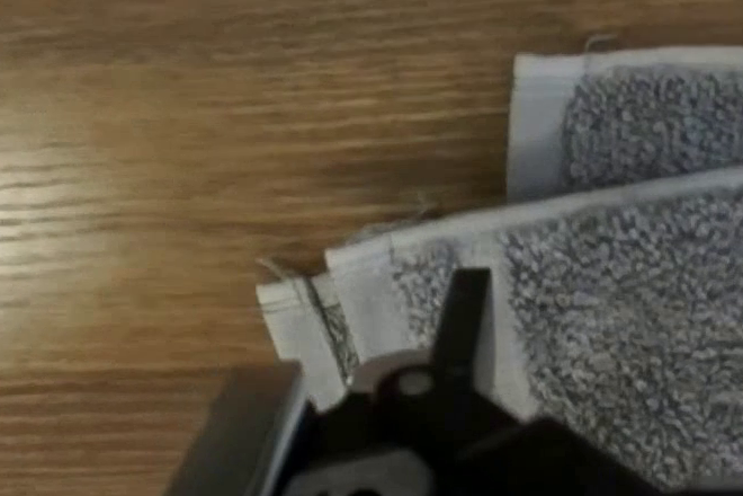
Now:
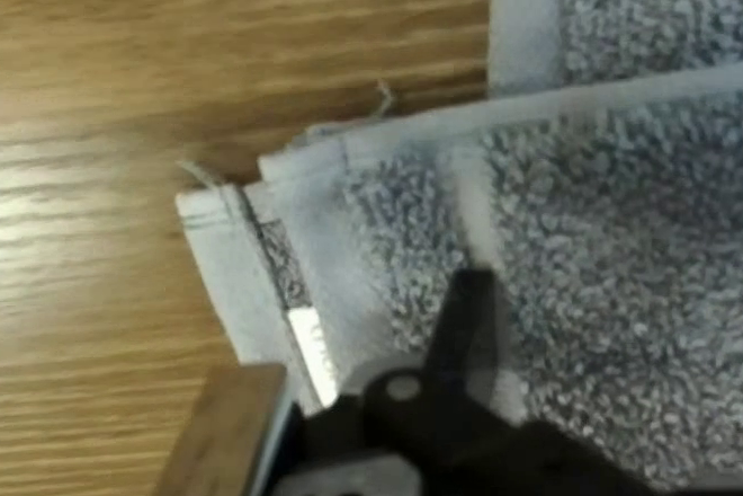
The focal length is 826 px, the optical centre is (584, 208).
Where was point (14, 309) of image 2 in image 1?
out of view
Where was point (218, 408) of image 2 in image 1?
on the gripper
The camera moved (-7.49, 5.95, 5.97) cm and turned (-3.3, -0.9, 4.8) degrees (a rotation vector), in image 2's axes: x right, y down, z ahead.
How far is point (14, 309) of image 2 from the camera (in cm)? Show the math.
In image 1: out of view, so can't triangulate
Depth by eye ≈ 17.6 cm
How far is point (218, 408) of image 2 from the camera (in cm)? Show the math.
In image 1: it moves with the camera, so can't triangulate
Depth by eye ≈ 10.6 cm
